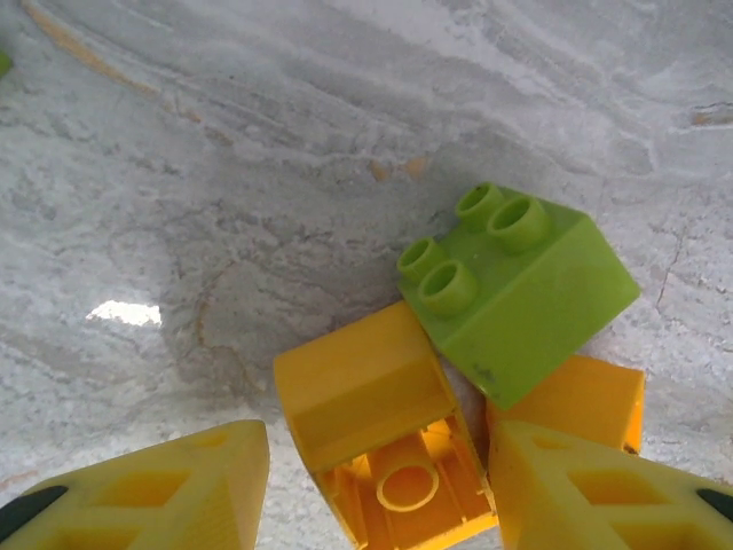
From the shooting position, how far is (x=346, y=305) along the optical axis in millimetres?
100

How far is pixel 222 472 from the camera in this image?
0.069 metres

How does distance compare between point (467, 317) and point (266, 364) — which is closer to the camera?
point (467, 317)

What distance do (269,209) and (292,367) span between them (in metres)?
0.033

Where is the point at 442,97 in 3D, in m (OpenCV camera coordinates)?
(0.014, -0.035, 0.089)

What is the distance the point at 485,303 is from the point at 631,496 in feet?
0.120

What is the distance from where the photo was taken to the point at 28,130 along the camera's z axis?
0.078m

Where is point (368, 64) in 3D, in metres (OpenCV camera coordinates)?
(-0.001, -0.040, 0.085)

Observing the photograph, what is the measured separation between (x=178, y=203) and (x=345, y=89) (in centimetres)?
3.9

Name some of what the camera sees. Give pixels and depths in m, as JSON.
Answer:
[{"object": "lime green lego", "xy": [521, 292], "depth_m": 0.071}, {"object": "overturned orange lego", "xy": [384, 430], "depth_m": 0.086}]

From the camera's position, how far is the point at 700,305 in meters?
0.119

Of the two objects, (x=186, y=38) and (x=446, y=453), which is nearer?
(x=186, y=38)

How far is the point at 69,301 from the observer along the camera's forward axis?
0.293ft

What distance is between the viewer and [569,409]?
0.309ft

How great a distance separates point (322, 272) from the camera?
0.317ft

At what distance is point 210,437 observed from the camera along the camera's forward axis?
0.265 feet
